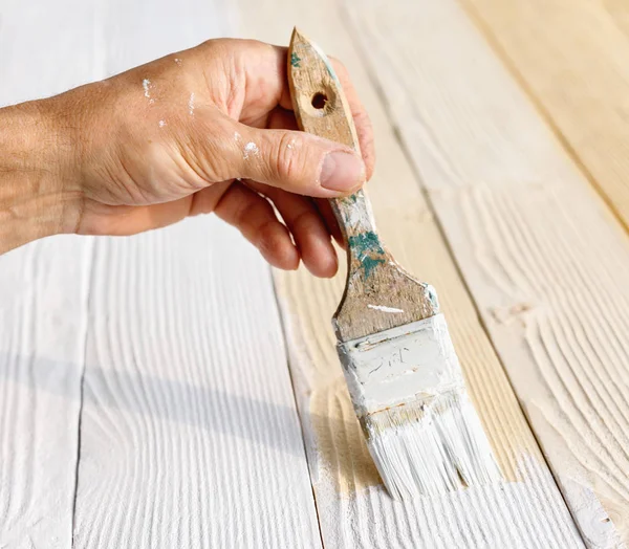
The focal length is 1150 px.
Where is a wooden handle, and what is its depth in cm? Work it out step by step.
Location: (353, 212)
Opposite edges: (295, 29), (389, 327)
Size in the image = √((389 - 295)² + (327 - 29)²) = 312 px
Real size ≈ 13.9 cm
Depth = focal length · real size / size in the image = 1150 · 13.9 / 312 = 51.2 cm
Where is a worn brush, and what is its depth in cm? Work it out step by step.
Location: (392, 328)
Opposite edges: (295, 29), (442, 491)
Size in the image = √((442 - 295)² + (491 - 29)²) = 485 px
Real size ≈ 21.2 cm
Depth = focal length · real size / size in the image = 1150 · 21.2 / 485 = 50.3 cm
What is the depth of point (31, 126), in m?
0.522
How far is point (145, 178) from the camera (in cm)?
52.6
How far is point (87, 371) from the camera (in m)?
0.586
